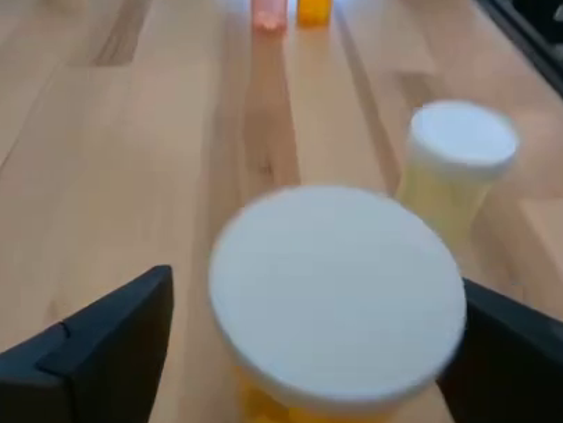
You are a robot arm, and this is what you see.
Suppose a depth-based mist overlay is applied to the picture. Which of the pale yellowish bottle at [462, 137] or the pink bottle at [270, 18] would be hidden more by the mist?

The pink bottle

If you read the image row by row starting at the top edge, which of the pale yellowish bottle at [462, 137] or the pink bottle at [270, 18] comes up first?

The pink bottle

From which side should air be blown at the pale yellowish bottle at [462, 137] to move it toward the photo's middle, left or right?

Right

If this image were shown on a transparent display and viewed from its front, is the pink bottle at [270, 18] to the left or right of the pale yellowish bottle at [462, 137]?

Left

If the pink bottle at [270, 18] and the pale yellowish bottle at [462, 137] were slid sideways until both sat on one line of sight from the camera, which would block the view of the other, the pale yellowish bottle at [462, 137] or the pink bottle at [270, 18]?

The pale yellowish bottle

